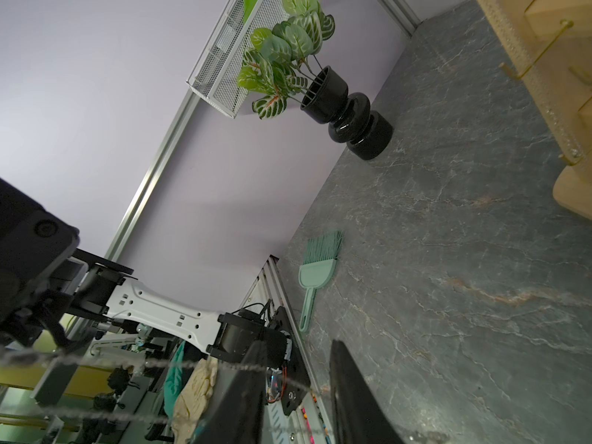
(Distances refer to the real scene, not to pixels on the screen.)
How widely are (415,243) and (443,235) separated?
0.128 feet

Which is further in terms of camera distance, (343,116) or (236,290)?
(236,290)

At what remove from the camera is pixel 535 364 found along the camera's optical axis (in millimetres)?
213

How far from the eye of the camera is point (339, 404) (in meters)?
0.073

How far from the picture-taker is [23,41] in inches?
18.51

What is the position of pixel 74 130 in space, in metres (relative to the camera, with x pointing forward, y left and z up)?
(0.530, 0.478, 0.184)

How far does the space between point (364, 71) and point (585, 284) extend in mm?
623

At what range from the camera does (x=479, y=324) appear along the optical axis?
25.6cm

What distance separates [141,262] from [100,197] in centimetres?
17.6

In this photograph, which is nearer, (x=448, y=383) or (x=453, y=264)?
(x=448, y=383)

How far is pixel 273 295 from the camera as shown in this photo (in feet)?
2.065

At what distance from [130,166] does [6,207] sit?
547 millimetres

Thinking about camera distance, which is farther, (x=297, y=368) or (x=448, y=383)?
(x=297, y=368)

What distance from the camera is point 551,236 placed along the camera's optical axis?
23.7 cm

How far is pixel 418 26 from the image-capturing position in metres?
0.626

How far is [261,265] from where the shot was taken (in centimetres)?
73.2

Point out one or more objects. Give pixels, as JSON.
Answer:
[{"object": "necklace", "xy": [176, 363]}]

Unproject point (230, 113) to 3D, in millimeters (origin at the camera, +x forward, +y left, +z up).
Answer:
(478, 128, 197)
